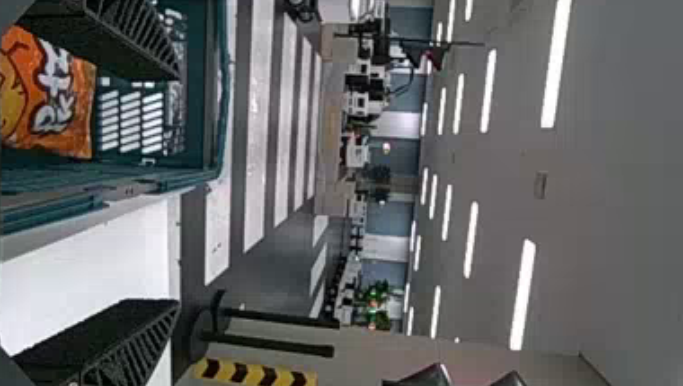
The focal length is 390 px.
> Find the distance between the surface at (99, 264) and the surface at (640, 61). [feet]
Straight line: 10.6 feet.
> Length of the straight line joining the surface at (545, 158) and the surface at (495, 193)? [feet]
Roughly 5.0 feet in a straight line.
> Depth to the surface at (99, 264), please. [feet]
Roughly 1.5 feet from the viewpoint.
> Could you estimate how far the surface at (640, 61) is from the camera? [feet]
The camera is 8.5 feet from the surface at (640, 61).
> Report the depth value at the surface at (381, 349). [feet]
Estimated at 9.5 feet.
